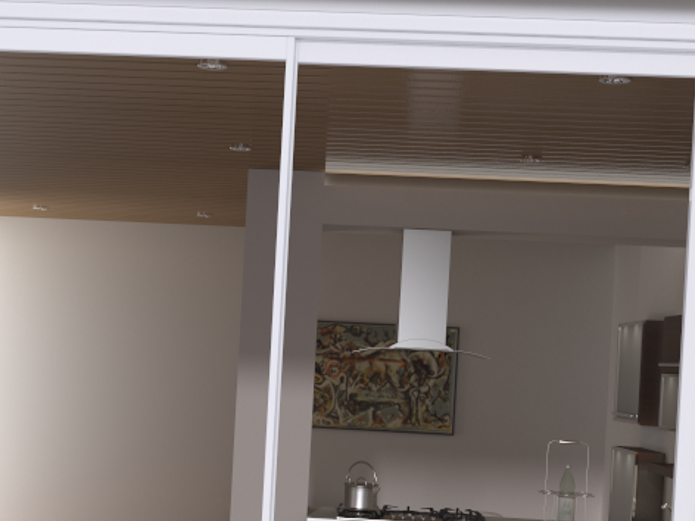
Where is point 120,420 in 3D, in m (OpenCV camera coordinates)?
(-1.71, 1.20, 9.66)

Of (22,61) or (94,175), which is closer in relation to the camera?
(22,61)

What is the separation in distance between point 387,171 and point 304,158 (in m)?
0.53

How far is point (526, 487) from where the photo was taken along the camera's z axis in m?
9.69

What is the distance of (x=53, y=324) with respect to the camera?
9.70 m

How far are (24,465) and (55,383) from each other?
669 mm

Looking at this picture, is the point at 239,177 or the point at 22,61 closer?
the point at 22,61

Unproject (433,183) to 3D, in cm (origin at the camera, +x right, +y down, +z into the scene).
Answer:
(44, -40, 692)

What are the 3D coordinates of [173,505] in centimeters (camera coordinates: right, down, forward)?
(-130, 183, 962)

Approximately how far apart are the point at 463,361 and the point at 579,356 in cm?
85

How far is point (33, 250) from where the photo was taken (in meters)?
9.75

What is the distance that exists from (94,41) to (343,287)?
6.41m

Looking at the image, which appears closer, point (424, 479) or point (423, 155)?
point (423, 155)

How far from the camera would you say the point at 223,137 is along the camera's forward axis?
19.6 feet

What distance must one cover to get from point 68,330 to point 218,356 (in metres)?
1.16

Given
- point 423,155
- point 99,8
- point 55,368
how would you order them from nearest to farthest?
1. point 99,8
2. point 423,155
3. point 55,368

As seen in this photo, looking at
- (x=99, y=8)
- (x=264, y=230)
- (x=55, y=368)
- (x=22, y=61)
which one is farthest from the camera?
(x=55, y=368)

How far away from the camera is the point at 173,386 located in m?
9.69

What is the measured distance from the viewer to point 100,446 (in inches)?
379

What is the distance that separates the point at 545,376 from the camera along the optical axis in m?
9.76

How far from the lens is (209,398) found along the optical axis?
969cm

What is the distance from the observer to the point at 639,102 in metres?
4.91

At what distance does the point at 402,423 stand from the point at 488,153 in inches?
155
